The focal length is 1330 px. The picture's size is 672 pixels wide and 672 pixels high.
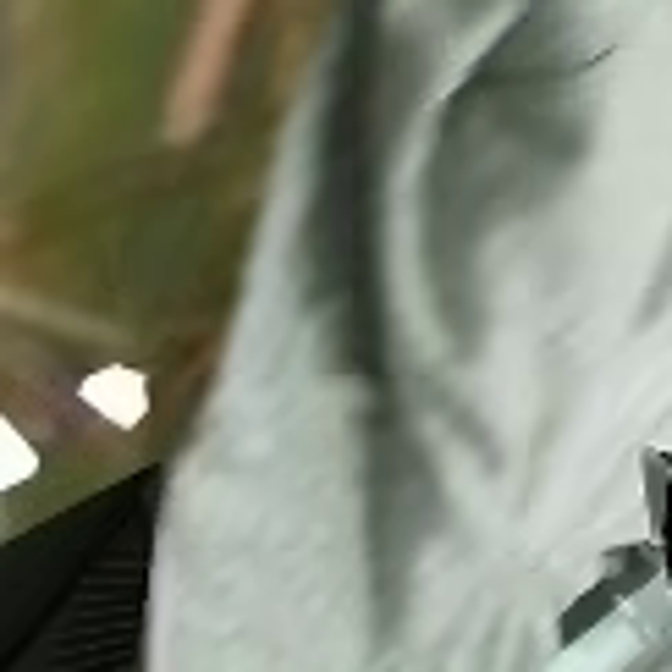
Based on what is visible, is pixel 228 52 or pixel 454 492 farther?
pixel 454 492

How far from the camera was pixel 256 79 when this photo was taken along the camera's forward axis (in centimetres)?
24.2

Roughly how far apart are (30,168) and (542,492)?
225mm

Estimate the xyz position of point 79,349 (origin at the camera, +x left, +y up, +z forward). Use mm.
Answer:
(47, -2, 244)

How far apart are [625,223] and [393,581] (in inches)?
4.57

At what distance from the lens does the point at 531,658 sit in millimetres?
450

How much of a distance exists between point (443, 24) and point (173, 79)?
0.221ft

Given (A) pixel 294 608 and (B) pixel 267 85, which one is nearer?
(B) pixel 267 85

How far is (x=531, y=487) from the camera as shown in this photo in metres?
0.392

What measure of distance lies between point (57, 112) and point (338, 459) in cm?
12.8

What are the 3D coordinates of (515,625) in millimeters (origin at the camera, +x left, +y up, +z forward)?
(-58, -94, 429)

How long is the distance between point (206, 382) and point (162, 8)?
3.22 inches

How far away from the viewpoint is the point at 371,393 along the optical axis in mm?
313

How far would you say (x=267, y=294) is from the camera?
0.272 meters

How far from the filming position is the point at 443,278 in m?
0.311

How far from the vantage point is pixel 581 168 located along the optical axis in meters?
0.330

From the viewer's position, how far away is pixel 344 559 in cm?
33.9

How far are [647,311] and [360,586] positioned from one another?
0.120 meters

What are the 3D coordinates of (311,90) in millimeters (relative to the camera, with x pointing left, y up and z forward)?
(5, 47, 253)

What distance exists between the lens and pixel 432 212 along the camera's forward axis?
0.974 feet
